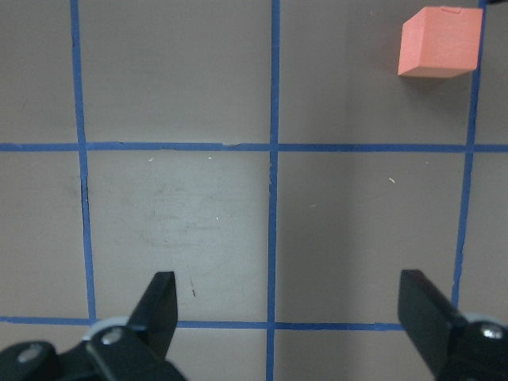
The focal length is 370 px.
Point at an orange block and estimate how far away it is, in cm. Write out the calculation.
Pixel: (440, 45)
Opposite edges: (401, 40), (478, 44)
Span in pixels = sqrt((478 - 401)^2 + (44 - 40)^2) = 77 px
True span: about 7.9 cm
Depth = focal length * true span / span in pixels = 370 * 7.9 / 77 = 38.0 cm
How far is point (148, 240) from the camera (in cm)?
47.5
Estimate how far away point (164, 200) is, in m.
0.467
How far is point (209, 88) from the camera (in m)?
0.444
